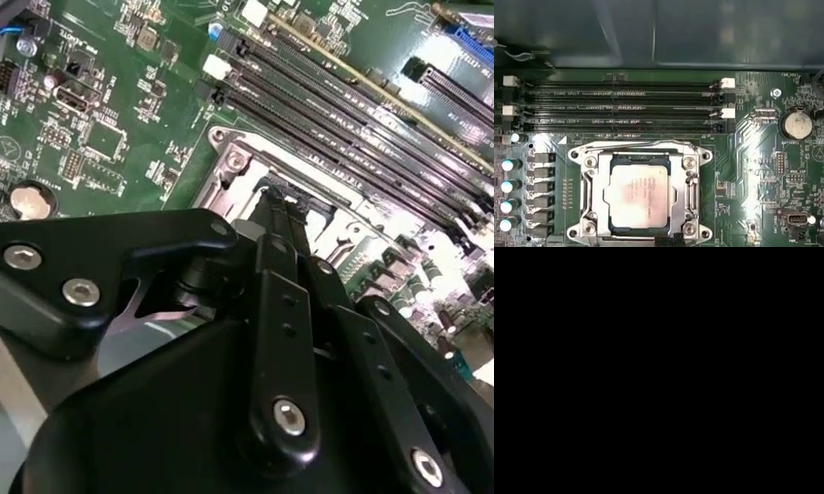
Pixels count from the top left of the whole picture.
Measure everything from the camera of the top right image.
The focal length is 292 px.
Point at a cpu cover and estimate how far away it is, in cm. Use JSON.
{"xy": [590, 199], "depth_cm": 20.2}
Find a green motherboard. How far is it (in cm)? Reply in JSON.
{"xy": [764, 177], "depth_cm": 21.0}
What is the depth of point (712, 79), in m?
0.209
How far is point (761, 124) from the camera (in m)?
0.212
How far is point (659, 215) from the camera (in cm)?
19.9
